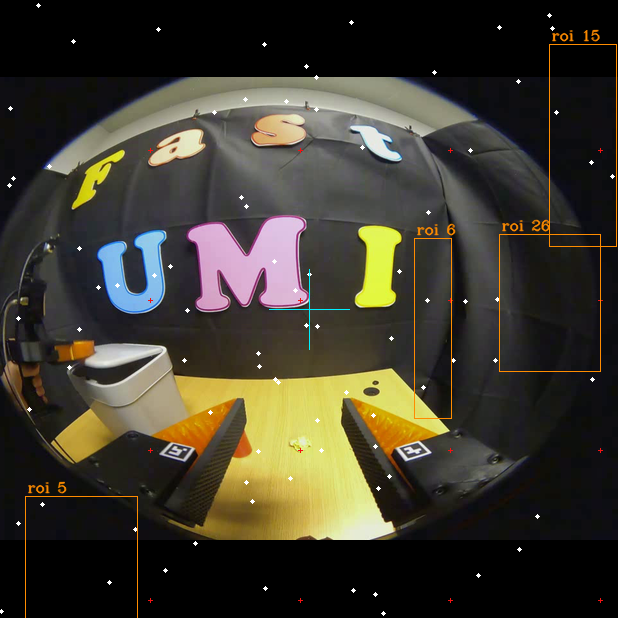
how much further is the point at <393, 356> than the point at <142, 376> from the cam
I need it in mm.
505 mm
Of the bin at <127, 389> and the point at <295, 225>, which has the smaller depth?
The bin at <127, 389>
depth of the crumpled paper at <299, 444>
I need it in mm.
392 mm
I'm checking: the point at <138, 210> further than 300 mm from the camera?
Yes
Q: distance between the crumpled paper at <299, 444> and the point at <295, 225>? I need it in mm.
647 mm
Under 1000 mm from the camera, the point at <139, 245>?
Yes
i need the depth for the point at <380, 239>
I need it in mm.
589 mm
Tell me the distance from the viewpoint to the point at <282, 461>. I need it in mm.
335 mm
